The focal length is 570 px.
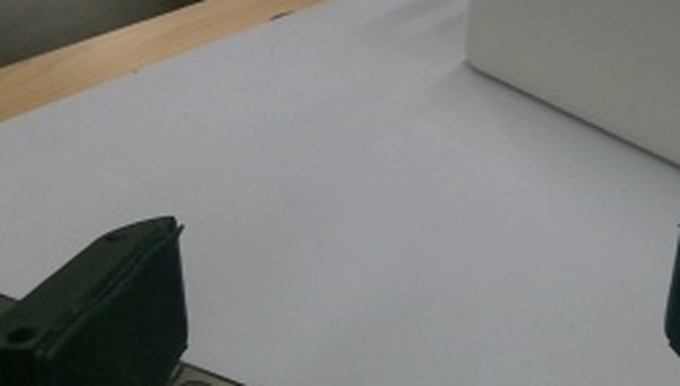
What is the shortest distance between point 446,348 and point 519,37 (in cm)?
19.9

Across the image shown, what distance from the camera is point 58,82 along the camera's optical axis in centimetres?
39.3

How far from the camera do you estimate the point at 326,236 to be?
26.6cm

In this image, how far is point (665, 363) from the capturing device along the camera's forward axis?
0.218m

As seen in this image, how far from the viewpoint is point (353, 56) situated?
389 millimetres

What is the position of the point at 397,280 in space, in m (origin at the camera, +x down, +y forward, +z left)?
(0.039, 0.247, -0.025)

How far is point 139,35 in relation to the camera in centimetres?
44.5

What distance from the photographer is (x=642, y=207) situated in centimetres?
28.4

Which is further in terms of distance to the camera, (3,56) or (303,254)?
(3,56)

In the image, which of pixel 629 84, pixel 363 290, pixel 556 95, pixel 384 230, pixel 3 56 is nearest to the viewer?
pixel 363 290

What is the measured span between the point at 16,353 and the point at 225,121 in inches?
10.83

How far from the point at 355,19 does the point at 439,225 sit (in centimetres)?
21.7

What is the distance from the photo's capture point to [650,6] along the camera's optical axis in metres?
0.270

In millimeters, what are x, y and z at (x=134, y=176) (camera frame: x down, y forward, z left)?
(-8, 293, 104)

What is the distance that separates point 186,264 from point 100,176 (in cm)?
7.8

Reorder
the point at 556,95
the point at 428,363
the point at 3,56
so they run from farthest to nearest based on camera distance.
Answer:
the point at 3,56, the point at 556,95, the point at 428,363

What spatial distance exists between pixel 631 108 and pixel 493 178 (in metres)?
0.088

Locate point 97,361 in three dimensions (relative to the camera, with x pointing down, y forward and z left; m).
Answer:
(0.022, 0.073, 0.031)

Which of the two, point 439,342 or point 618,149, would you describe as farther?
point 618,149

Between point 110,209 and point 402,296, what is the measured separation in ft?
0.476

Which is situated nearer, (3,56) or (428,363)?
(428,363)

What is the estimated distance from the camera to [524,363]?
0.217 meters

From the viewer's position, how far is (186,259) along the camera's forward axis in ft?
0.833
